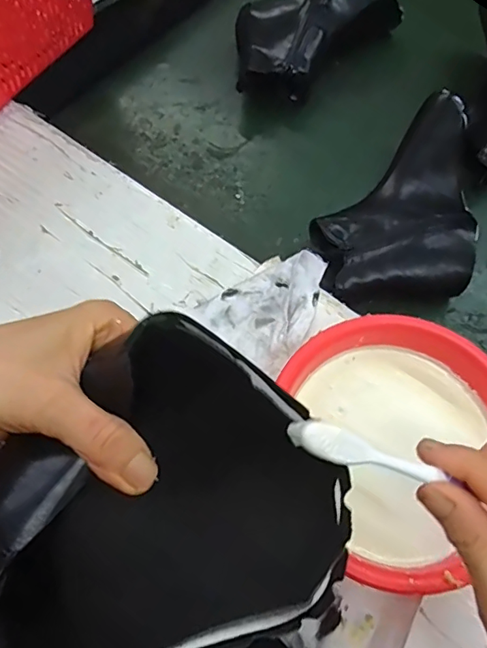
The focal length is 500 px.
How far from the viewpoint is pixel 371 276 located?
498mm

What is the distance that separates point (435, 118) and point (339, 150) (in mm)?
118

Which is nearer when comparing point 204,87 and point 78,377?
point 78,377

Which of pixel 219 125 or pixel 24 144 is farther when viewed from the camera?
pixel 219 125

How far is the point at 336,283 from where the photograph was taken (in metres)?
0.508

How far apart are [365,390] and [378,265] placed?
148 millimetres

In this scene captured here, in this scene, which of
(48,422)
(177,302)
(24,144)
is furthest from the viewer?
(24,144)

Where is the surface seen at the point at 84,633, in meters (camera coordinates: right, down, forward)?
(-0.069, 0.135, 0.223)

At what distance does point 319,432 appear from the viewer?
0.221 m

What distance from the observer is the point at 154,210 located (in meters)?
0.533

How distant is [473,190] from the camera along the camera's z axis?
1.923 ft

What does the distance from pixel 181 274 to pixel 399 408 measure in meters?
0.242

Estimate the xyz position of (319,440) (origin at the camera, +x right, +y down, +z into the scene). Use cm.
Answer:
(3.3, 5.1, 22.0)

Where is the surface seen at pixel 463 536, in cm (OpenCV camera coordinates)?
(9.8, 9.5, 22.3)

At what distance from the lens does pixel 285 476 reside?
0.778 feet

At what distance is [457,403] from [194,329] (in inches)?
10.93

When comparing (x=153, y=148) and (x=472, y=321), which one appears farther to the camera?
(x=153, y=148)

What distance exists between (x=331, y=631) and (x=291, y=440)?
229mm

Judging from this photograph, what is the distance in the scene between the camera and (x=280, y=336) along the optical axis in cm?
46.1

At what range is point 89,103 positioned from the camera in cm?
71.0

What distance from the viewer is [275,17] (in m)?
0.642

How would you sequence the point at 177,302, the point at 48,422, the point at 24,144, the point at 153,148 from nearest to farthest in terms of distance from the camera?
the point at 48,422
the point at 177,302
the point at 24,144
the point at 153,148

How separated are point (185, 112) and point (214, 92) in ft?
0.162
